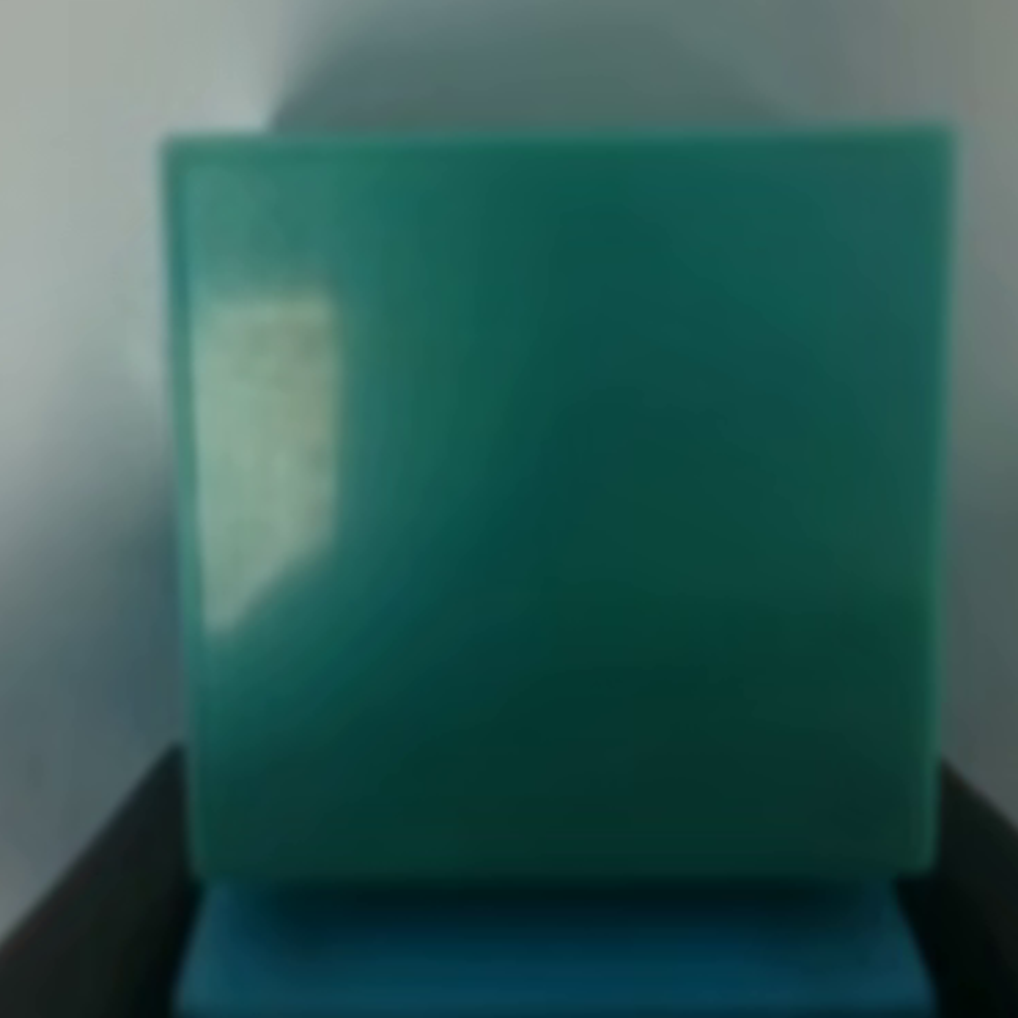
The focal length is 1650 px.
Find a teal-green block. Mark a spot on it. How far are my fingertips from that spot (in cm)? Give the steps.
Where the fingertips would meet: pixel (517, 829), depth: about 12.0 cm
Teal-green block: pixel (555, 503), depth: about 9.0 cm
Ahead = object depth - fingertip depth = 9.0 - 12.0 = -3.0 cm
Right of the fingertips: about 0.1 cm
Down from the fingertips: about -2.5 cm
Total distance = sqrt(ahead^2 + right^2 + down^2) = sqrt((-3.0)^2 + 0.1^2 + (-2.5)^2) = 3.9 cm
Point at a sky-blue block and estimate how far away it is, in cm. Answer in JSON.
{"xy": [555, 972], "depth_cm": 9.4}
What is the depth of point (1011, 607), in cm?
12.5
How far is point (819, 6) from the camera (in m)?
0.12
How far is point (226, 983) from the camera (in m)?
0.09
